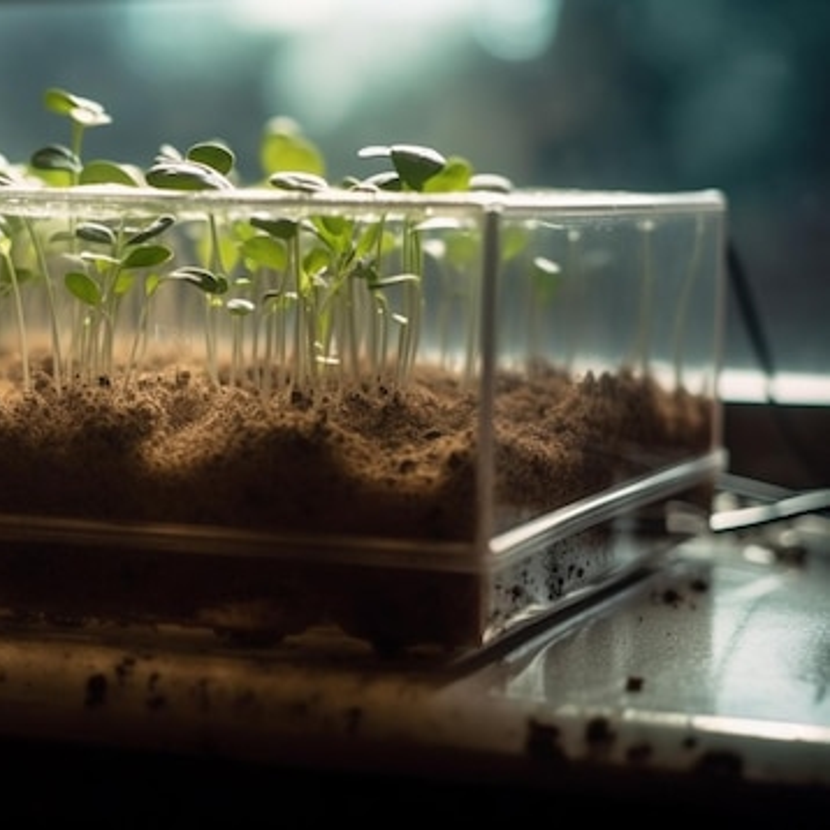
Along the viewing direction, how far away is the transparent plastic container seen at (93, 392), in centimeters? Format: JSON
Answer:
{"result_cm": 51.4}
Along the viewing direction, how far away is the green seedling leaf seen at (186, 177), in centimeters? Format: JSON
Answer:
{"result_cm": 50.6}
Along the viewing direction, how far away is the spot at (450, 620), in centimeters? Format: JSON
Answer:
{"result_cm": 48.9}
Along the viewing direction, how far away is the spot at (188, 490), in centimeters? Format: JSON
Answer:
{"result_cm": 49.9}
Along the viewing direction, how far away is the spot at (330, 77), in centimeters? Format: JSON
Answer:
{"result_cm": 74.0}
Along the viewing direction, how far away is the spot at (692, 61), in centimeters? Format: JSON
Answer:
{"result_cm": 69.0}
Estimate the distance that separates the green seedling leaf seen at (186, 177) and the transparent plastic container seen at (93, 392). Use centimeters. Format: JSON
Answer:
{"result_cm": 4.8}
